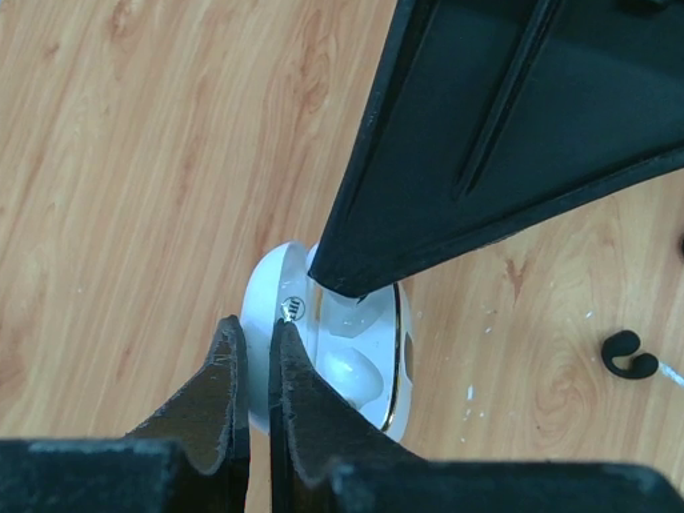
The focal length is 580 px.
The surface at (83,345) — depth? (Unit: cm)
40.8 cm.
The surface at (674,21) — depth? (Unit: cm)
10.7 cm.
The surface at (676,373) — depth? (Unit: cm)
32.7 cm.
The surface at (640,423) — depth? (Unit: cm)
32.5 cm.
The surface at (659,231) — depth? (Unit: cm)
34.5 cm.
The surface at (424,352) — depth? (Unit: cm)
35.7 cm.
